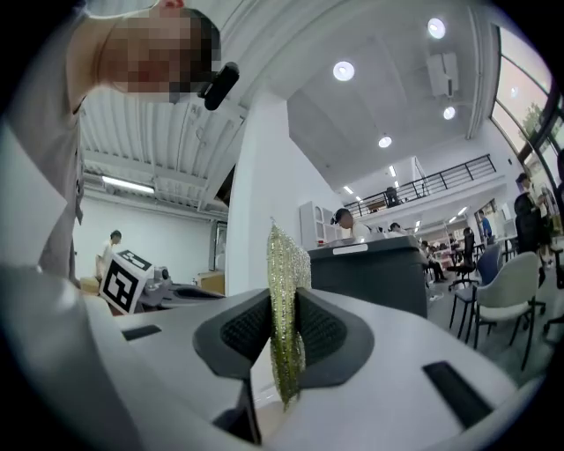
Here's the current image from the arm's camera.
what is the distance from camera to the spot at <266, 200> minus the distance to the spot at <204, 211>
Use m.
-2.66 metres
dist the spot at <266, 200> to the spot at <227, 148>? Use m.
1.48 metres
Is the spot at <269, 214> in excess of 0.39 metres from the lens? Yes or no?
Yes
